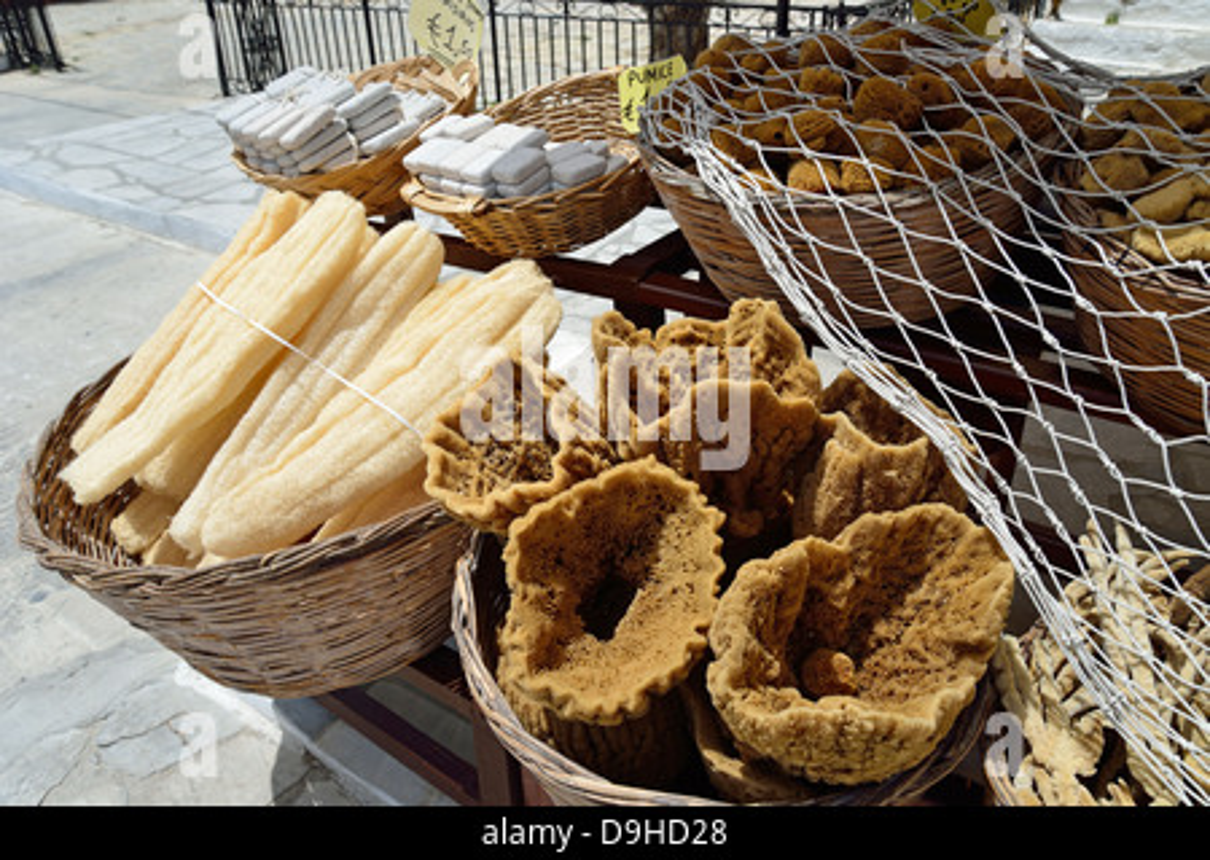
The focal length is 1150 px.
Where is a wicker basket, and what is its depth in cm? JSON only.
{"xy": [595, 788], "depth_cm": 79.2}
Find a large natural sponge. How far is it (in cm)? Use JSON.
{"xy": [611, 616], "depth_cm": 85.2}
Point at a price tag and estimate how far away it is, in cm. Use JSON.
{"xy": [646, 87], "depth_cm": 127.7}
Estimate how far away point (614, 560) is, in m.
0.852
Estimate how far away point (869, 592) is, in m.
0.819
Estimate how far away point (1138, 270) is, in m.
0.851
